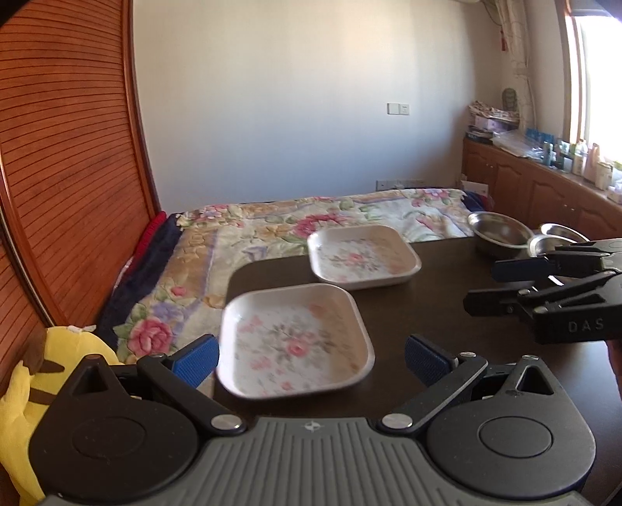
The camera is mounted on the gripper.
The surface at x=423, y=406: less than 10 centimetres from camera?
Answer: Yes.
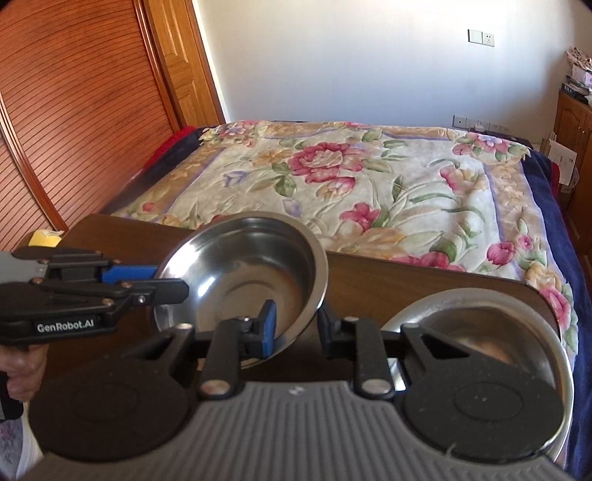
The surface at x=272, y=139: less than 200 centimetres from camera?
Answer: Yes.
